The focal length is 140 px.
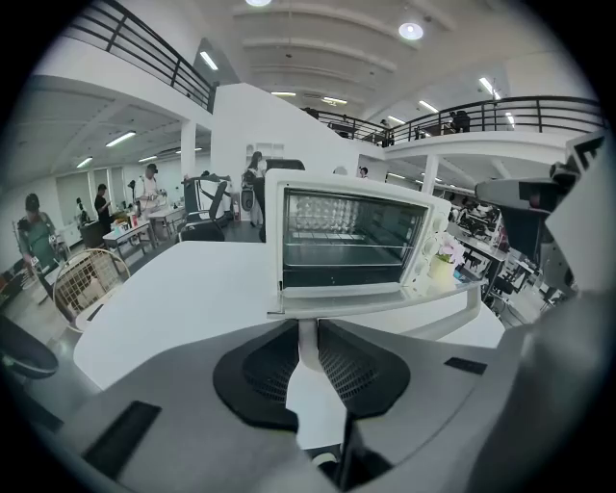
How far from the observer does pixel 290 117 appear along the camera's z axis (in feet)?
9.652

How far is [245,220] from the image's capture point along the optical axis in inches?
142.96

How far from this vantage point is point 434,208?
0.264 meters

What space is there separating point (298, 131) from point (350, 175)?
6.169 ft

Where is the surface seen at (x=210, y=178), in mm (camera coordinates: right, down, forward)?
(-1919, -1342, 2397)

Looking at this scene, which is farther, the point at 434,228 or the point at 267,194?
the point at 434,228

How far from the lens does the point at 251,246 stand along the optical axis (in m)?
0.575

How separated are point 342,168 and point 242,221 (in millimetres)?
3090

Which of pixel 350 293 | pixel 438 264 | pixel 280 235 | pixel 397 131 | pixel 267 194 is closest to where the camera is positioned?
pixel 267 194

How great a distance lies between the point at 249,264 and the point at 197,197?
9.512 ft

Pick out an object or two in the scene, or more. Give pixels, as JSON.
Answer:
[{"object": "door handle", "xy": [306, 340]}]

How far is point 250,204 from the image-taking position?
3528 millimetres

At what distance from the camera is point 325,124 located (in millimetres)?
4587

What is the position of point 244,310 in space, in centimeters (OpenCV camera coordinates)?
(-13.6, 14.1, 28.7)

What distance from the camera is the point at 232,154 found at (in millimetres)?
3119

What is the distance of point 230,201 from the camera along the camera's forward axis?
3329 millimetres

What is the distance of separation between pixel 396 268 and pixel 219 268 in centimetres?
53.2

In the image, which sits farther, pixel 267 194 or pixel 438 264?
pixel 438 264
